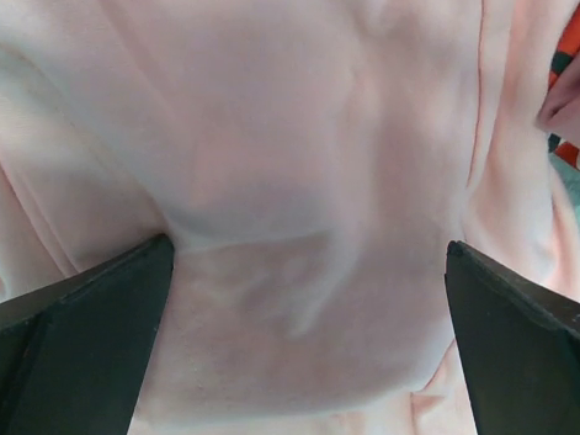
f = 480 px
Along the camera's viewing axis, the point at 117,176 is 134 mm out.
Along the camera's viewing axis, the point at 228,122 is 134 mm out.
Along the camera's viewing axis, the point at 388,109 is 146 mm out.
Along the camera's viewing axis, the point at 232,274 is 154 mm out.
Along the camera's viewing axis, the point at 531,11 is 142 mm out.
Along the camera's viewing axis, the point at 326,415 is 194 mm out.
